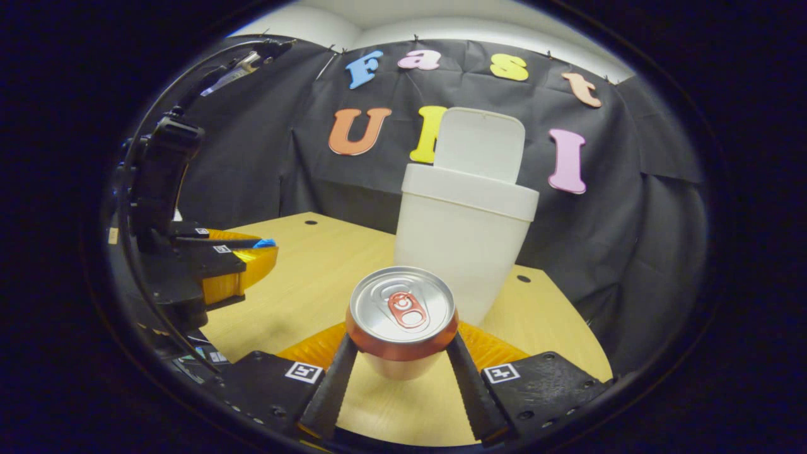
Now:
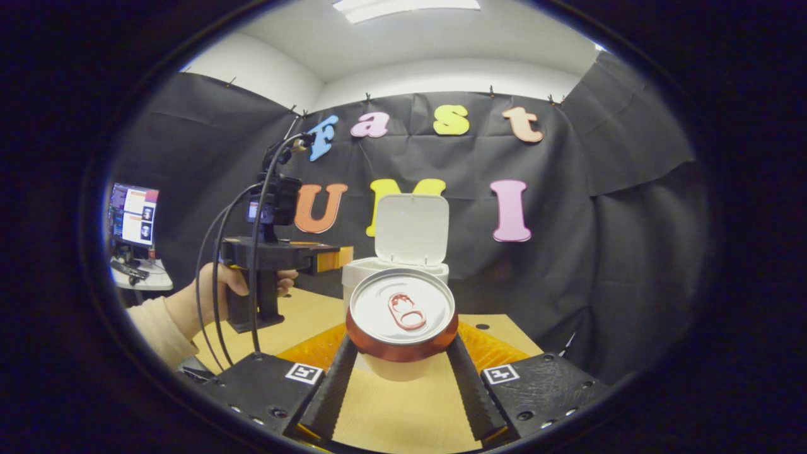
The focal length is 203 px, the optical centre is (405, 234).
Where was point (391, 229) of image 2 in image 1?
[456, 147]
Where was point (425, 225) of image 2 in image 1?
[496, 144]
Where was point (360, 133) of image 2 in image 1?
[409, 66]
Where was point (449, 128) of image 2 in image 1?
[507, 73]
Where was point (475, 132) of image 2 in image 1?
[534, 82]
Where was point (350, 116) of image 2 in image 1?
[396, 52]
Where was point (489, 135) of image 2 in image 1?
[548, 88]
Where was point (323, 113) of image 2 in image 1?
[365, 50]
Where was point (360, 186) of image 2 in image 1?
[407, 111]
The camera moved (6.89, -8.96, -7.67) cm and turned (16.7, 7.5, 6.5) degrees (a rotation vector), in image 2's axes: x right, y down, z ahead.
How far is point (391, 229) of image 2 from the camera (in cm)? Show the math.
In image 1: (456, 147)
Lens distortion: too large to triangulate
Depth by eye ≈ 51.5 cm
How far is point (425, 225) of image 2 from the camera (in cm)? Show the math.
In image 1: (496, 144)
Lens distortion: too large to triangulate
Depth by eye ≈ 50.0 cm
